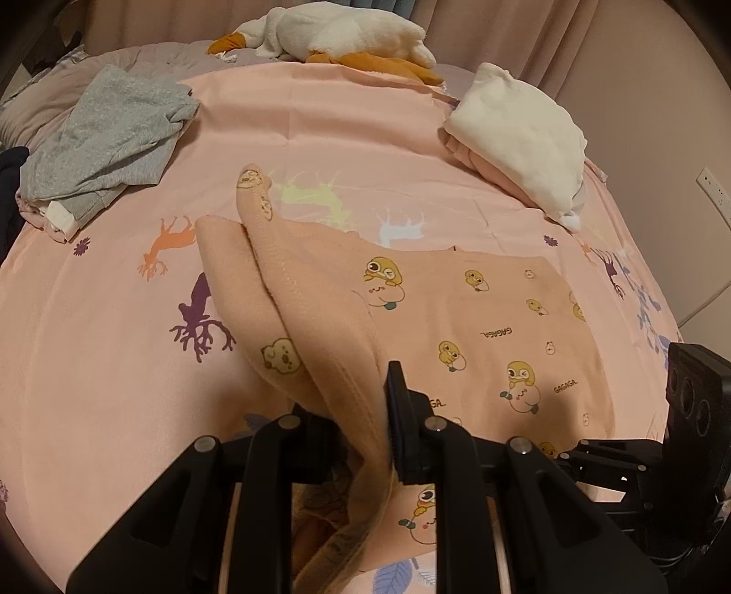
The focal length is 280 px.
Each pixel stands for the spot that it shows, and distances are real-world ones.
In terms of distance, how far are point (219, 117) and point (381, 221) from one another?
0.291 m

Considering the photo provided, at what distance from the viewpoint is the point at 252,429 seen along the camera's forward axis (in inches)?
5.74

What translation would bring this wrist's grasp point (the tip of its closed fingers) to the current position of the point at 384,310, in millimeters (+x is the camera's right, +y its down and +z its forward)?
(14, -28, 76)

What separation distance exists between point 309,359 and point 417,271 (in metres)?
0.176

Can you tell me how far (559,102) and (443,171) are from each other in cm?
140.1

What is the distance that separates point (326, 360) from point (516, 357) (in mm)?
191

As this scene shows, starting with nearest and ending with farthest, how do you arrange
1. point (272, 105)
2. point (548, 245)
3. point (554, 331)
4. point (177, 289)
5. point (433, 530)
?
point (433, 530), point (177, 289), point (554, 331), point (272, 105), point (548, 245)

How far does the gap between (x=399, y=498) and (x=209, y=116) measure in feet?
1.580

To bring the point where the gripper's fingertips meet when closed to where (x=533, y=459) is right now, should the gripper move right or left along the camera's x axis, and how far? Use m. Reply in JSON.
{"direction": "right", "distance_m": 0.045}

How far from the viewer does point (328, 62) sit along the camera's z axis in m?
0.359

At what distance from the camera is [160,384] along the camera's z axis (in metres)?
0.142

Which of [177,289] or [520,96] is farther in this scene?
[520,96]

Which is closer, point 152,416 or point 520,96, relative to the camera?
point 152,416

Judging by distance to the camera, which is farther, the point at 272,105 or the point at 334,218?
the point at 272,105

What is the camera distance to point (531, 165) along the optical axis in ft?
1.138

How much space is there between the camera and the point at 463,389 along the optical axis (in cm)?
18.9

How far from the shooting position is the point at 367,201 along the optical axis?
29.2cm

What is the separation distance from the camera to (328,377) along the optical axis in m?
0.080

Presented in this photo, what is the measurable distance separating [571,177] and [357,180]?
0.370 m

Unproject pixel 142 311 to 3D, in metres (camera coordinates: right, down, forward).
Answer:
(-0.171, 0.009, 0.165)

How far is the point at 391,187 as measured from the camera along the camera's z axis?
31.9 centimetres

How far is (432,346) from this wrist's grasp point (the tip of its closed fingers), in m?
0.085

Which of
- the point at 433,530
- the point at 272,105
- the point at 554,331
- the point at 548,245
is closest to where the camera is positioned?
the point at 433,530

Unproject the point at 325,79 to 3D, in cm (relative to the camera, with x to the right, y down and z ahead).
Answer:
(-6.4, -34.1, 33.2)

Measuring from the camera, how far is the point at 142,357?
14.7 cm

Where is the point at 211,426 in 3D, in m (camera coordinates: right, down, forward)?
(-0.094, 0.077, 0.139)

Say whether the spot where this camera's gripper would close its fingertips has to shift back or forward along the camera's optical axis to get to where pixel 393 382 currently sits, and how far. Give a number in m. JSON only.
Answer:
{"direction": "back", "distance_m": 0.030}
